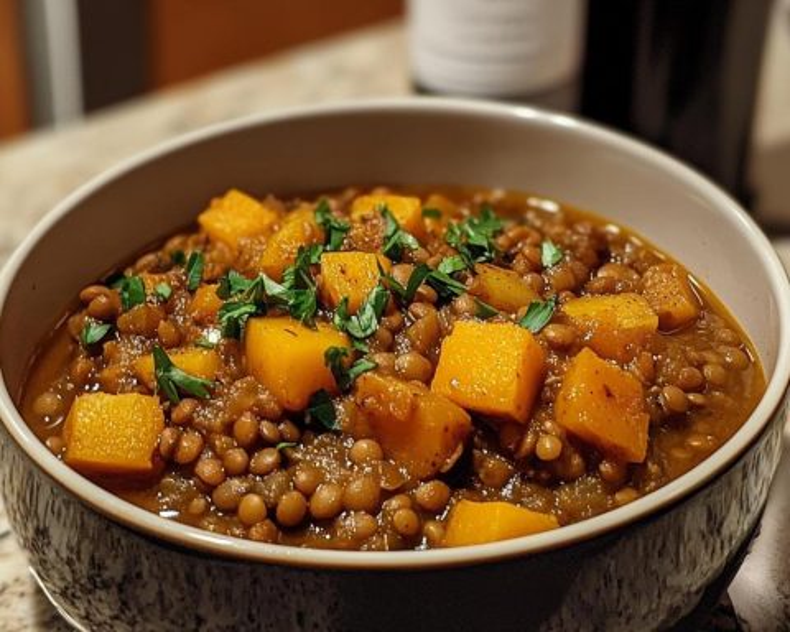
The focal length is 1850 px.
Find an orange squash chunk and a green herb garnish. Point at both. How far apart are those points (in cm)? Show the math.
Orange squash chunk: at (604, 407), depth ≈ 39.3 cm
Green herb garnish: at (270, 293), depth ≈ 42.2 cm
Difference in the image plane ≈ 7.7 cm
Depth difference = 42.2 − 39.3 = 2.9 cm
Total distance = √(difference in the image plane² + depth difference²) = √(7.7² + 2.9²) = 8.2 cm
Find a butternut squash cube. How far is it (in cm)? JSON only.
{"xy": [491, 369], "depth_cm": 39.4}
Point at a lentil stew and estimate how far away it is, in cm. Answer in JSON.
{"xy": [390, 372], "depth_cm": 40.2}
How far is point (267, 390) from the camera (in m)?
0.406
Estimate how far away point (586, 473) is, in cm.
39.6
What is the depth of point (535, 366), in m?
0.400
